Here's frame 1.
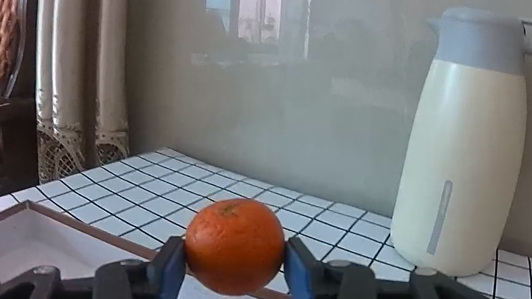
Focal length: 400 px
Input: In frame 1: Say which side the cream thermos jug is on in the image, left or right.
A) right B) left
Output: A) right
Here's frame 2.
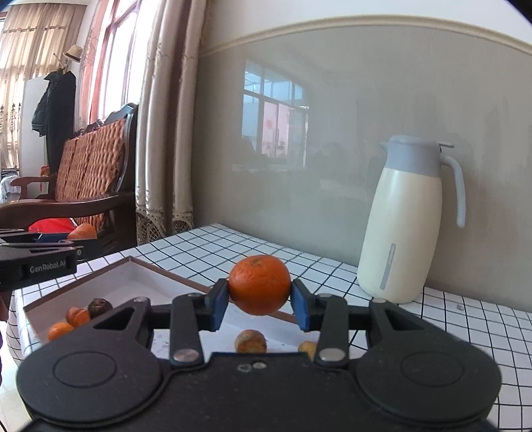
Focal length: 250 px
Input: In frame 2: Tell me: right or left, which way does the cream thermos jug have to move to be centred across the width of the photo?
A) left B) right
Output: A) left
